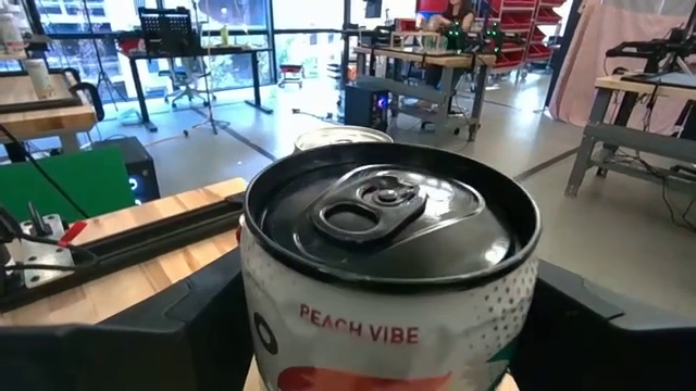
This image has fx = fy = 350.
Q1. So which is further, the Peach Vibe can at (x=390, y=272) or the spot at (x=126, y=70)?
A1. The spot at (x=126, y=70) is more distant.

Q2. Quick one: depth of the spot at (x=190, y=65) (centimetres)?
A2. 377.0 cm.

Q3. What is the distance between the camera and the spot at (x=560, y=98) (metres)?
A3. The depth is 3.920 m.

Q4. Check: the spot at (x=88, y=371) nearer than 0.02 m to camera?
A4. no

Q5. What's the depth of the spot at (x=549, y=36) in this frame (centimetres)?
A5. It's roughly 552.3 cm from the lens.

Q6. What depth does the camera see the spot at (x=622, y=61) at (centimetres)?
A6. 248.9 cm, roughly.

